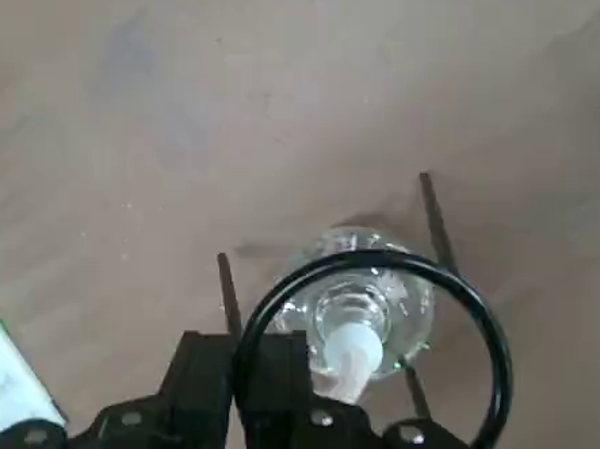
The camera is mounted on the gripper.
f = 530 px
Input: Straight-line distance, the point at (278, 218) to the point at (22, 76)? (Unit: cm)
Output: ~17.1 cm
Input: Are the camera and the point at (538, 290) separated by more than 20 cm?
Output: yes
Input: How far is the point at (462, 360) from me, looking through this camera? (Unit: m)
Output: ~0.304 m
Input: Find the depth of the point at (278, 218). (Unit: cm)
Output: ~29.6 cm
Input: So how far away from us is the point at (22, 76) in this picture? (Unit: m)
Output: ~0.293 m
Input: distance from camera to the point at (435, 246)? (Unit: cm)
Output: ~29.2 cm
